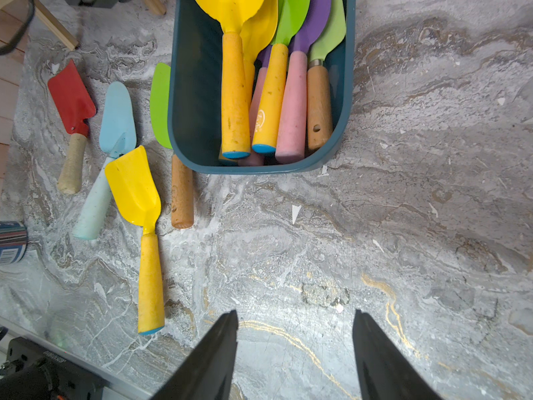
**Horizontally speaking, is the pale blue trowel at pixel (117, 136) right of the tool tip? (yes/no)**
no

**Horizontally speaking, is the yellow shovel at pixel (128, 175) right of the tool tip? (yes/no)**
no

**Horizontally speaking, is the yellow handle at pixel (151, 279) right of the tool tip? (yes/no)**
no

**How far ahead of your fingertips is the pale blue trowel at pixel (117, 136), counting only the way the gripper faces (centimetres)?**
24.5 cm

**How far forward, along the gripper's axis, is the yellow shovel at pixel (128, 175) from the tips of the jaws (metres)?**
0.196 m

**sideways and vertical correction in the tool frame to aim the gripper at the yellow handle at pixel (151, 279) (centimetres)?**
16.8 cm to the left and 10.4 cm down

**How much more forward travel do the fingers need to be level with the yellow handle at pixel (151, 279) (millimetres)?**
125 mm

